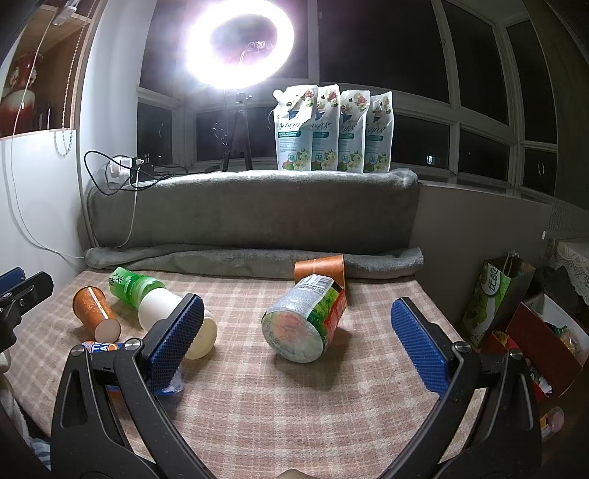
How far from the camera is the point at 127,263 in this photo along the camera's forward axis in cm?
42.9

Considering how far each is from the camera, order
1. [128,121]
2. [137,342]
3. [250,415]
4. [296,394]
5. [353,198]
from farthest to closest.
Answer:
[128,121], [353,198], [296,394], [250,415], [137,342]

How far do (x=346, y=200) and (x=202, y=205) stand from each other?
288mm

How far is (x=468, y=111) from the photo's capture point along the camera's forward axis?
964 mm

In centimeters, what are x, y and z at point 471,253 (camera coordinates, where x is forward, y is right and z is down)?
(46.6, 46.3, 5.4)

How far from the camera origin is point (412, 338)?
0.271 feet

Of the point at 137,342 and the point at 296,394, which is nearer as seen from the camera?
the point at 137,342

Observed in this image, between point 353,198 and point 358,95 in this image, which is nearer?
point 353,198

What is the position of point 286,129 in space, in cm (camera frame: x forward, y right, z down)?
(50.1, -2.1, -24.7)

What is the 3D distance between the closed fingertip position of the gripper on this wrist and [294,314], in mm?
105

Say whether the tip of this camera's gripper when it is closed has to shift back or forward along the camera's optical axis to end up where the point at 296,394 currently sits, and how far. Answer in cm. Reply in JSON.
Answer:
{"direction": "forward", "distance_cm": 7.0}

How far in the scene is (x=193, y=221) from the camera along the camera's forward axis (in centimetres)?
44.5

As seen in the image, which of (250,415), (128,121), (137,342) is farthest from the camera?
(128,121)

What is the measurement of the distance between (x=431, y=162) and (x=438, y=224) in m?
0.938

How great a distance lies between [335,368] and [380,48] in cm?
145.3

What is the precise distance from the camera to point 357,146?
503mm

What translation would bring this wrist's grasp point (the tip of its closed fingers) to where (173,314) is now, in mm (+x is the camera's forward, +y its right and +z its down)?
(-45, -54, -1)

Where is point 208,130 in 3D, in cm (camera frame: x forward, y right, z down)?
(110.7, -48.8, -57.2)

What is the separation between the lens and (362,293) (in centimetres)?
38.3

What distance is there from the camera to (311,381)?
21.6 cm

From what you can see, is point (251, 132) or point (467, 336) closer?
point (467, 336)

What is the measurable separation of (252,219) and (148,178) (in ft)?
0.899

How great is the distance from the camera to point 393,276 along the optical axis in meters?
0.407

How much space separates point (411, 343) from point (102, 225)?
66.9 centimetres

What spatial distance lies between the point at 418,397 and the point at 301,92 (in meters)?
0.597

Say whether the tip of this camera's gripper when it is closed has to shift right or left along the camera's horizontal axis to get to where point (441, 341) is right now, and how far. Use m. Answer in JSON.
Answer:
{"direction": "right", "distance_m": 0.055}

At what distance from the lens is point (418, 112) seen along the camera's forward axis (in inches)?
39.94
